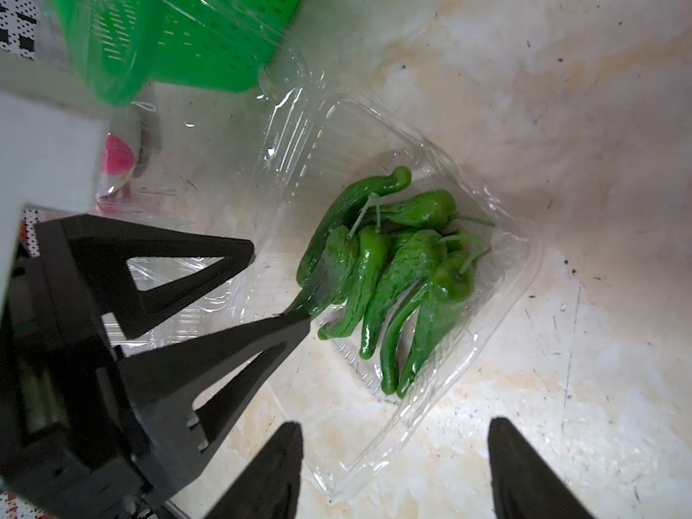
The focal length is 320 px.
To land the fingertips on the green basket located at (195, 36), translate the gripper 12.4 cm to the left, 11.8 cm up and 17.7 cm forward.
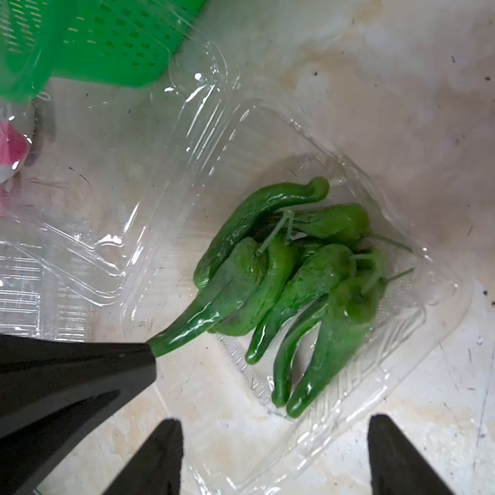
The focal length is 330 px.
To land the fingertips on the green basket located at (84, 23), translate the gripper 10.6 cm to the left, 11.4 cm up and 15.9 cm forward.
